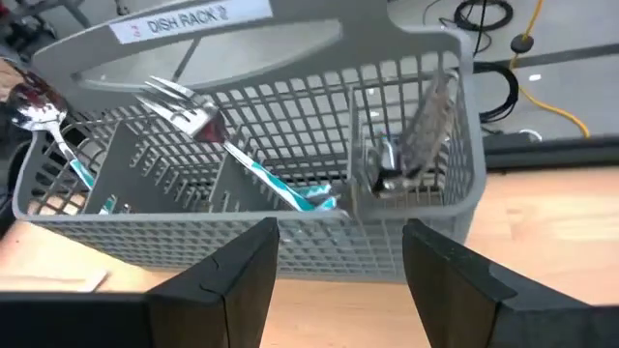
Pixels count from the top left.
**Question:** If the knife @ (431,122) were removed, would the number of items to the right of the gripper, from the camera's view, go down?
**Answer:** Yes

**Question:** To give the spoon @ (35,101) more sideways clearance from the knife @ (431,122), which way should the spoon @ (35,101) be slid in the image, right or left?
**Answer:** Left

**Question:** With x growing to the right, is centre_x minus the spoon @ (35,101)'s x greater than zero?
**Answer:** Yes

